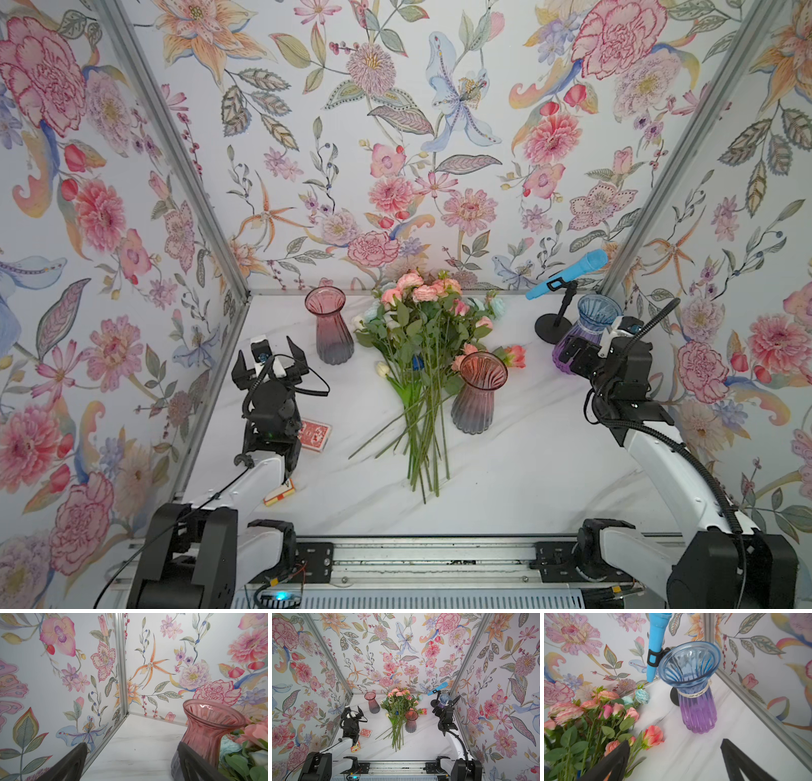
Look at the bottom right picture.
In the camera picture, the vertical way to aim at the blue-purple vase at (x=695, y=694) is up.
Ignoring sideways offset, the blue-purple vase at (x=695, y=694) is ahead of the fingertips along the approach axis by 0.086 m.
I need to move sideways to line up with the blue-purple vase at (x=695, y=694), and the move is 0.035 m to the right.
